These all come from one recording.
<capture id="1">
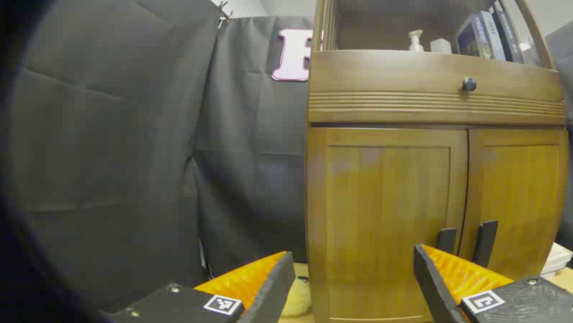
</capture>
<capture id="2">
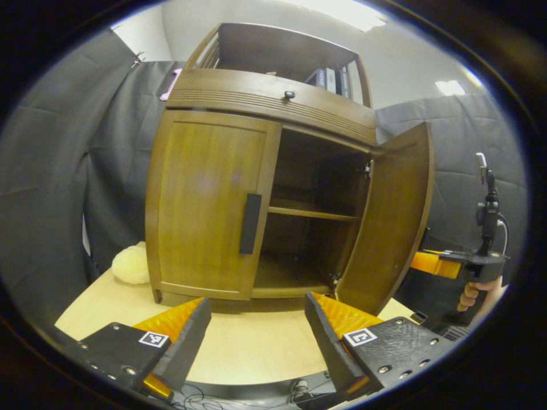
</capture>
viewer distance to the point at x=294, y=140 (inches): 20
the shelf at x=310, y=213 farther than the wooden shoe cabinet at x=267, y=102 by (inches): 4
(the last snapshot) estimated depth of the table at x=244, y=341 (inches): 15
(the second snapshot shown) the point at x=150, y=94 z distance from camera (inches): 28
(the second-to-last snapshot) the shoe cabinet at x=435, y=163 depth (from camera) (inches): 13
